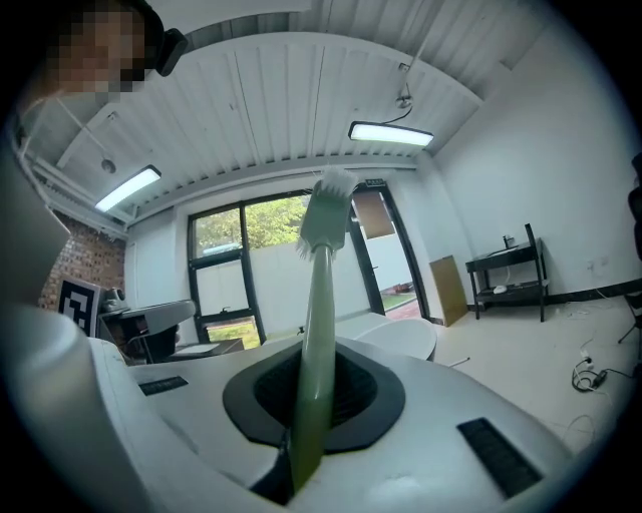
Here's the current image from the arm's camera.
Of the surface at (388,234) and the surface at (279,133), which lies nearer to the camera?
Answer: surface at (279,133)
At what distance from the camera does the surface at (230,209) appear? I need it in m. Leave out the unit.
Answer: 4.03
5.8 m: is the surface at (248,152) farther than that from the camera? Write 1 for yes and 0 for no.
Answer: 0
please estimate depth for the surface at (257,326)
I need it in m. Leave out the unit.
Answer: 3.37
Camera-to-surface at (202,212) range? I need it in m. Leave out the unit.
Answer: 3.89
